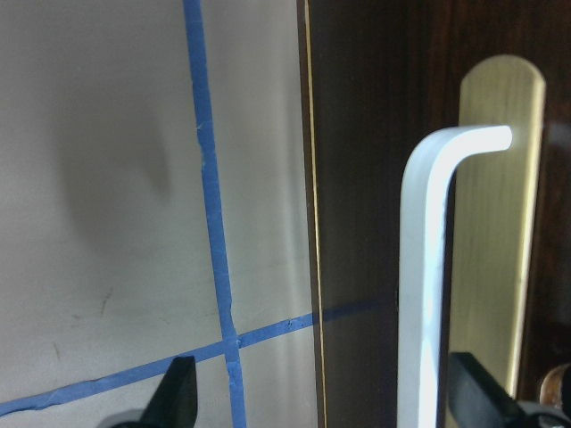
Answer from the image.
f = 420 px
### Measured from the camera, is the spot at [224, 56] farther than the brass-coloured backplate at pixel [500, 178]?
yes

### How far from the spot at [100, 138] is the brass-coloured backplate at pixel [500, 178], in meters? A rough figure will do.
0.20m

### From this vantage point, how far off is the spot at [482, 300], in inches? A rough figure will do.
6in

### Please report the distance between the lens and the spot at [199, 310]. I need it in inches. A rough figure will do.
11in

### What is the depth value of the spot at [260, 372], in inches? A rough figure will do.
13in

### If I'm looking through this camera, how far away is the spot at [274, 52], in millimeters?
262mm

